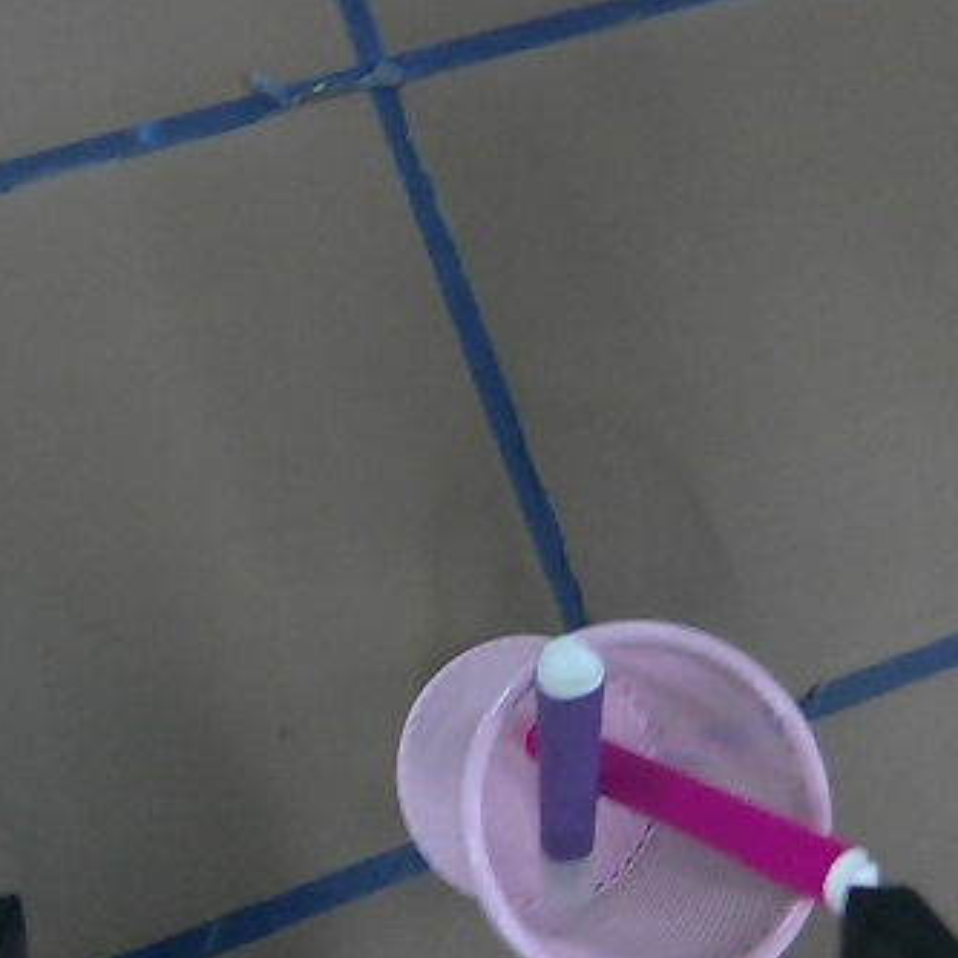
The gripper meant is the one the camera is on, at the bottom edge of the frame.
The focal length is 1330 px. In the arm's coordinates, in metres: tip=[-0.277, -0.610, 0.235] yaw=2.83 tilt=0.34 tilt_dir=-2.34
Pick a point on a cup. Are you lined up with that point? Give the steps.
Cup: at (660, 950)
Spot straight below the gripper: (246, 790)
Offset right in the image: about 0.097 m
Offset up in the image: about -0.036 m
Image right, in the arm's axes = (cos(yaw), sin(yaw)) = (cos(2.83), sin(2.83)) = (-0.952, 0.307)
Image up, in the arm's axes = (-sin(yaw), cos(yaw)) = (-0.307, -0.952)
Move = offset right * image right + offset up * image up = 0.097 * (-0.952, 0.307) + (-0.036) * (-0.307, -0.952) = (-0.081, 0.064) m
New position = tip + move = (-0.277, -0.610) + (-0.081, 0.064) = (-0.358, -0.546) m
Length of the move = sqrt((-0.081)^2 + 0.064^2) = 0.103 m
Lined up (within 0.02 m)? 0.103 >= 0.02, so no
